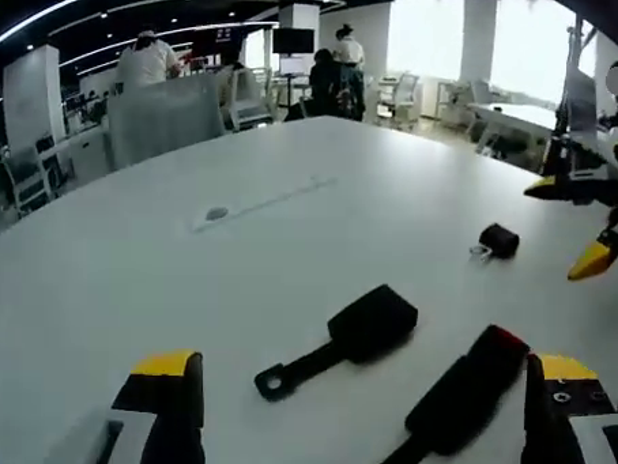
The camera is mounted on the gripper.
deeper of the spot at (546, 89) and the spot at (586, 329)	spot at (546, 89)
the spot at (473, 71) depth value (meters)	3.36
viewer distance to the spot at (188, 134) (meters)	0.98
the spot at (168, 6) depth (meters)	3.80
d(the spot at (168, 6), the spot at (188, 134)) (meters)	5.38
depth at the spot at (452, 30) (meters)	3.31
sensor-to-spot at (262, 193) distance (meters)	0.54
